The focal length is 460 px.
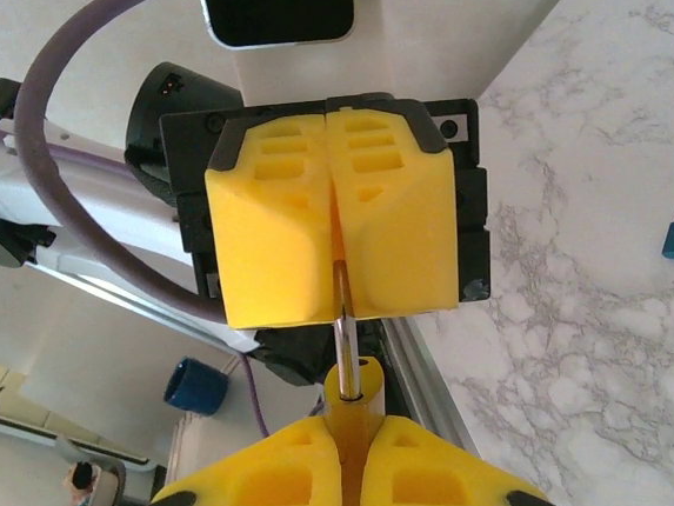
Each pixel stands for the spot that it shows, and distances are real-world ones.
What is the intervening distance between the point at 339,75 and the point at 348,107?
0.095 feet

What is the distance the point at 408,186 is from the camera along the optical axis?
0.083m

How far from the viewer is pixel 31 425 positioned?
2.951m

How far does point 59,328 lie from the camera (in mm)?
1822

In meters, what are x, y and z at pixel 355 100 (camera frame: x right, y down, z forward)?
(0.005, -0.042, 0.129)

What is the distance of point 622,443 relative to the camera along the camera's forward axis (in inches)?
10.75

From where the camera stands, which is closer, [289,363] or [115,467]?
[289,363]

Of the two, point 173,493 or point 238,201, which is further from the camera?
point 238,201

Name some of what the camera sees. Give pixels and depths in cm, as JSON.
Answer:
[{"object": "yellow lock", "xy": [355, 407], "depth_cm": 8.0}, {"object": "key", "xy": [346, 348], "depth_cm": 8.0}]

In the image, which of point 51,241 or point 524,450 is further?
point 51,241

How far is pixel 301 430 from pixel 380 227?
0.039m

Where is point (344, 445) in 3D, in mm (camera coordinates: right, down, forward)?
(1, 33, 78)

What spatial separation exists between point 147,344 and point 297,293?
1.992 m

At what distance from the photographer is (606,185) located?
380 mm

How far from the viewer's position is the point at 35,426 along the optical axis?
9.671 ft

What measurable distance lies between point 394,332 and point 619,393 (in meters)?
0.261

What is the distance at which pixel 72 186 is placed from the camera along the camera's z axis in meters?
0.291

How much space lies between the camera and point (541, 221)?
42.0 centimetres
